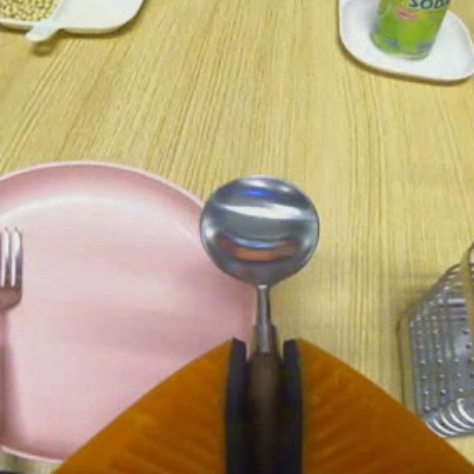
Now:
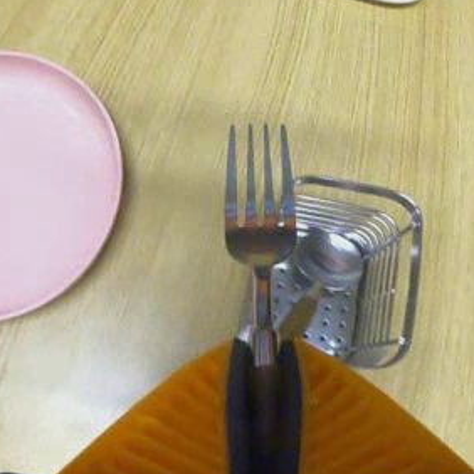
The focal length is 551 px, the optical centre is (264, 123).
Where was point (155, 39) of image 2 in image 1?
[233, 137]
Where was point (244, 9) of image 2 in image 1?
[312, 99]
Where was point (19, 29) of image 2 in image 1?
[80, 135]
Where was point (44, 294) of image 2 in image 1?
hidden
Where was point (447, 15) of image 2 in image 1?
out of view
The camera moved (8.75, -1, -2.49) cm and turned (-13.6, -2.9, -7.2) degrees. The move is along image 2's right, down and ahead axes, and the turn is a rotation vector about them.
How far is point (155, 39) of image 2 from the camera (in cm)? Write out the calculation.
In image 1: (233, 137)
Lens distortion: too large to triangulate
Estimated depth ≈ 42.1 cm
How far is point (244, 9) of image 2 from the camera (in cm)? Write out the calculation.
In image 1: (312, 99)
Lens distortion: too large to triangulate
Estimated depth ≈ 45.3 cm
